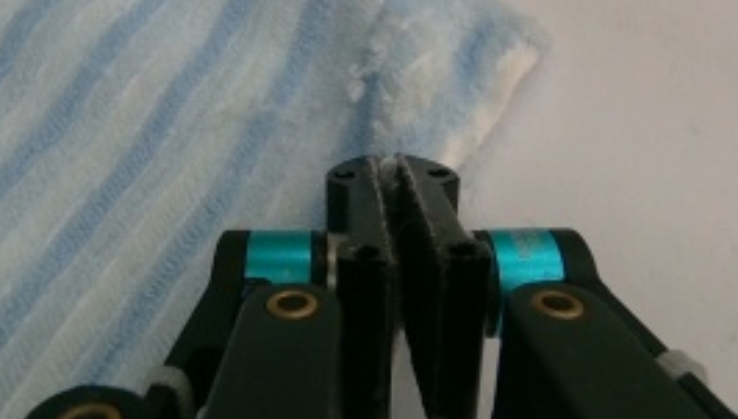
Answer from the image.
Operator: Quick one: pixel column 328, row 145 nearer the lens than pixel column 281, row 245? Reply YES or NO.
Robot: NO
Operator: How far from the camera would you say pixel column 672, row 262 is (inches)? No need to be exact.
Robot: Approximately 5 inches
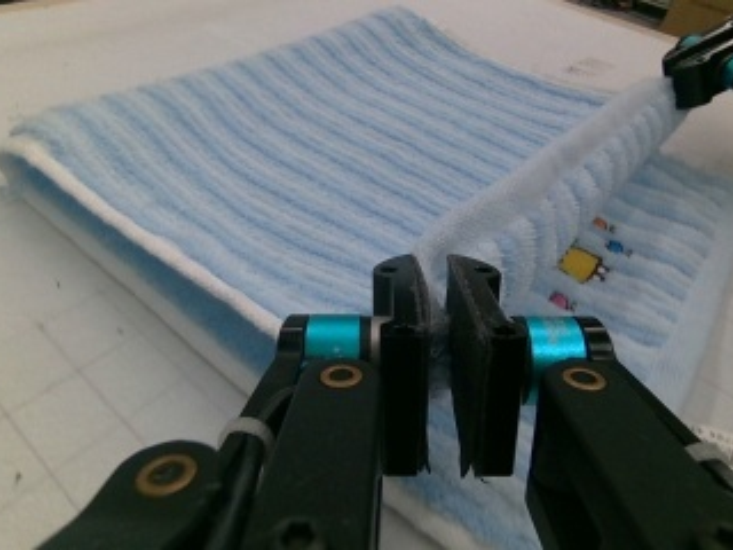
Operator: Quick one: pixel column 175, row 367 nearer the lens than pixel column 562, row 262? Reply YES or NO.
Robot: YES
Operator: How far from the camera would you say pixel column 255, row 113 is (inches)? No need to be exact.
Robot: Approximately 11 inches
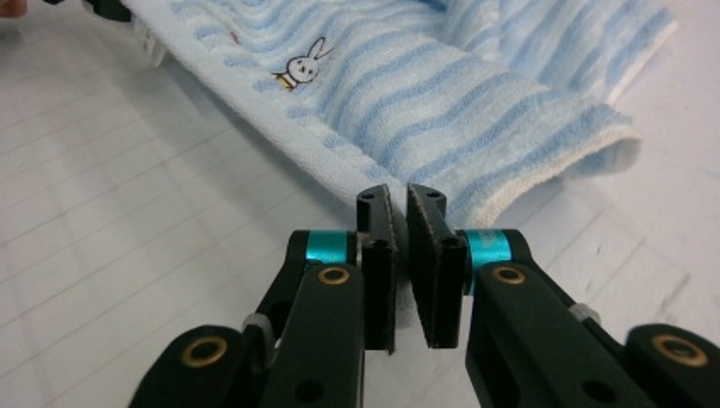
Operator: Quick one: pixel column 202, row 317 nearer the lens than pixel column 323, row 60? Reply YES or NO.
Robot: YES
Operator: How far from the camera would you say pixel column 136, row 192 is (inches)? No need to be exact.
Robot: Approximately 7 inches
